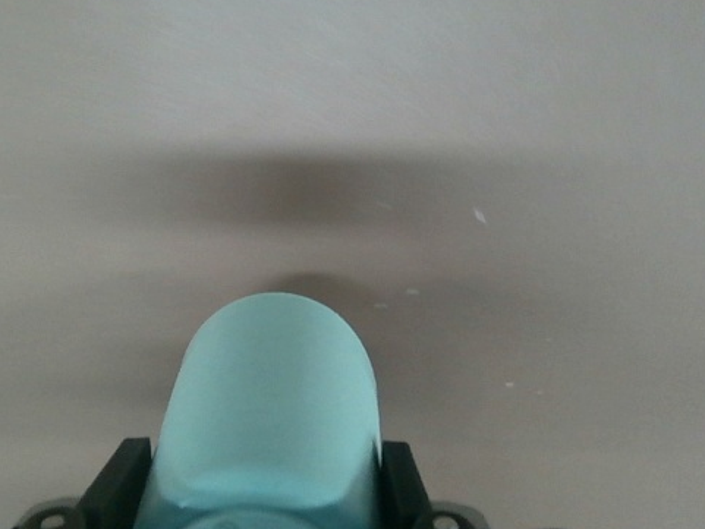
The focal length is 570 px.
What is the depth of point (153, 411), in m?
0.263
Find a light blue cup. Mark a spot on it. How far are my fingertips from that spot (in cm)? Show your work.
Where the fingertips would meet: pixel (269, 468), depth ≈ 16.4 cm
Light blue cup: pixel (260, 512), depth ≈ 11.2 cm
Forward = object depth - fingertip depth = 11.2 - 16.4 = -5.2 cm
Right of the fingertips ≈ 0.1 cm
Down from the fingertips ≈ -1.0 cm
Straight-line distance = √(forward² + right² + down²) = √((-5.2)² + 0.1² + (-1.0)²) = 5.3 cm
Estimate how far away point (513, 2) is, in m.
0.216
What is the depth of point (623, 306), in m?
0.247
